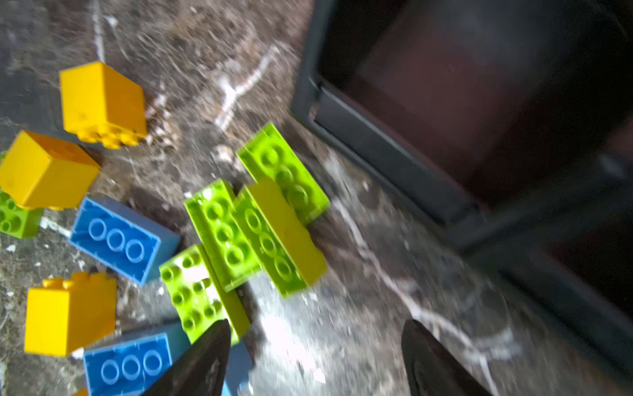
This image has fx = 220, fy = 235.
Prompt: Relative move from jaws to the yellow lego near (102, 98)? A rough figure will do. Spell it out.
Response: left thirteen centimetres, then up eight centimetres, then forward ten centimetres

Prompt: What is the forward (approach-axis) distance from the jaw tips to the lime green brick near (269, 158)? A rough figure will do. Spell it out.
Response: nine centimetres

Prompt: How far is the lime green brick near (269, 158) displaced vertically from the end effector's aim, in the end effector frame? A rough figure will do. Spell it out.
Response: up five centimetres

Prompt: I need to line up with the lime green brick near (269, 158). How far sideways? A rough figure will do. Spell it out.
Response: left three centimetres

